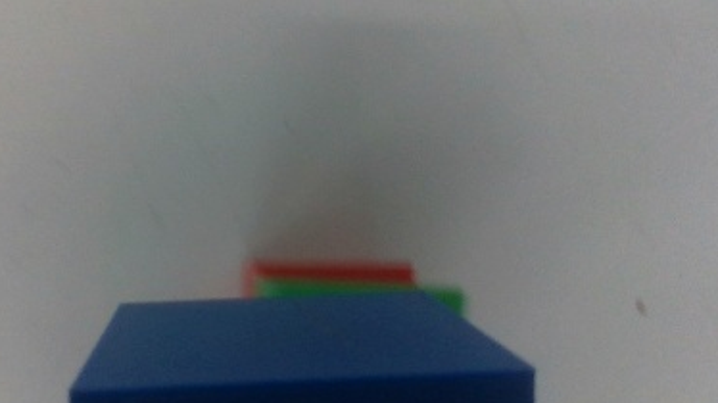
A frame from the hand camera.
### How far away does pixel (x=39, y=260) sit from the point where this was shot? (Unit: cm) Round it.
28 centimetres

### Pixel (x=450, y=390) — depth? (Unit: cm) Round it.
10 centimetres

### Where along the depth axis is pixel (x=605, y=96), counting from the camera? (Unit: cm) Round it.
32 centimetres

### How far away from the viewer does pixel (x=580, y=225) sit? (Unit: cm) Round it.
31 centimetres

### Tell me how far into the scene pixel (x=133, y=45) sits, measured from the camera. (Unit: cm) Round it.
29 centimetres

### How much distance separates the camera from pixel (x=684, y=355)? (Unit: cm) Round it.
32 centimetres

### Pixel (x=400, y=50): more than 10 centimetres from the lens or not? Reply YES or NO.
YES

